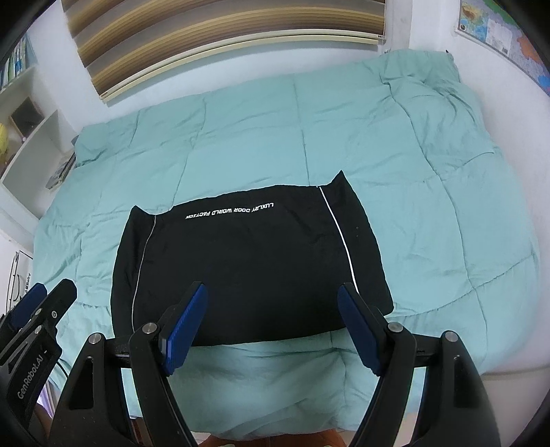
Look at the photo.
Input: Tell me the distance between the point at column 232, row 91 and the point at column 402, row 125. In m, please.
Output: Roughly 0.561 metres
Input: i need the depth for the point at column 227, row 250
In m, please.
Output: Roughly 0.355 metres
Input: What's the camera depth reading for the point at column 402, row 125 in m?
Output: Roughly 0.448 metres
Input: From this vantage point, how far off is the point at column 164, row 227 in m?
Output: Roughly 0.386 metres
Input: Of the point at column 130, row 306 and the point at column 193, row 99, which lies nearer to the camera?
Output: The point at column 130, row 306
